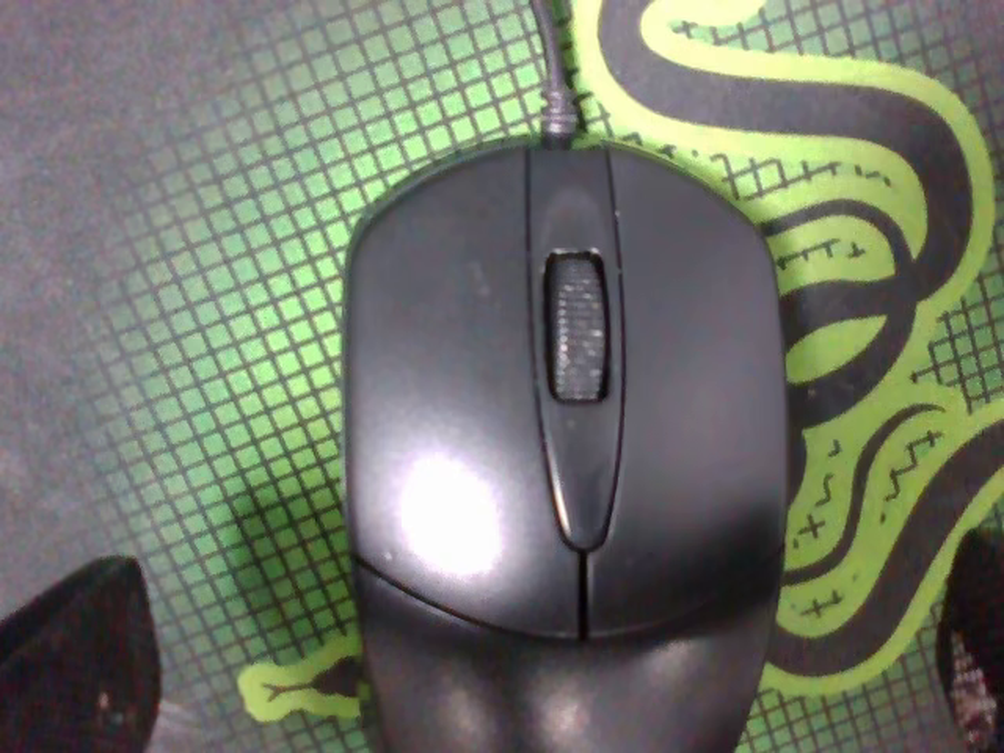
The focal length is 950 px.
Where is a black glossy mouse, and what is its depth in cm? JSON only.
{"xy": [567, 411], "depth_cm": 10.9}
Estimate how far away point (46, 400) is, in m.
0.133
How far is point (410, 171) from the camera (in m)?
0.130
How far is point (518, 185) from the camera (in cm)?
11.3
